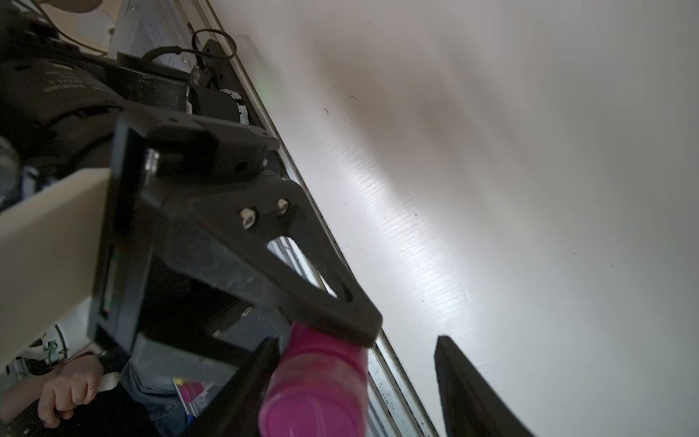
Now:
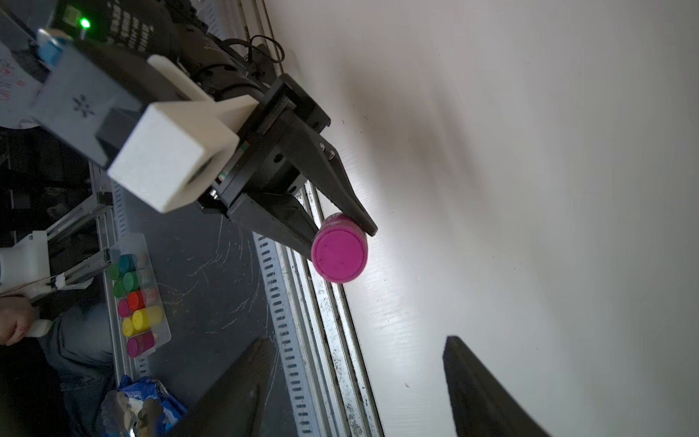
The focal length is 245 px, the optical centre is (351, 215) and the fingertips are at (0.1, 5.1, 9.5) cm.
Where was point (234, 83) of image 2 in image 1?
[90, 141]
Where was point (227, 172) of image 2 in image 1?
[110, 300]
